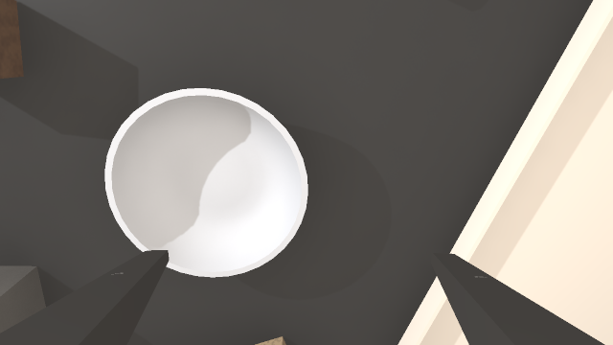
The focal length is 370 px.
Prompt: I want the one farther from the camera, the point at <432, 311> or the point at <487, 22>. Reply in plain English.
Response: the point at <432, 311>

Prompt: In terms of distance to the camera, which is greater: the point at <445, 318> or the point at <578, 41>? Reply in plain English.
Response: The point at <445, 318> is the farther one.

Prompt: what is distance of the bowl at <206, 181> to the camera
A rough figure will do. Reply in plain English.
Response: Somewhere near 19 cm.

Prompt: How far is the point at <380, 2> from me, looking through this camera? A rough figure will do. Reply in plain English.
Response: Roughly 17 cm.

Prompt: depth of the point at <311, 287>
A rough figure will do. Reply in plain English.
Response: It's 22 cm away.

Prompt: Tell me the distance from the viewpoint to the point at <37, 264>. A rough figure will do. Reply in plain English.
Response: Close to 21 cm.

Prompt: I want to know how far the bowl at <206, 181> is from the point at <311, 287>. A rough figure will do. Reply in plain English.
Response: It's about 9 cm.

